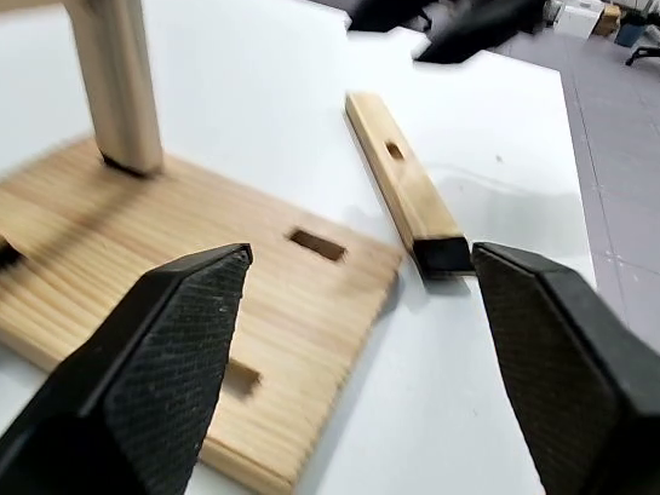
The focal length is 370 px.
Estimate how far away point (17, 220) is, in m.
0.198
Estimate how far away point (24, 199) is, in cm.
20.9
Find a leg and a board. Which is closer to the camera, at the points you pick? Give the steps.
Leg: at (109, 28), depth ~ 18.2 cm
Board: at (90, 225), depth ~ 20.5 cm
Comparison: 18.2 < 20.5
Answer: leg
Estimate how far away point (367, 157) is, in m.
0.337
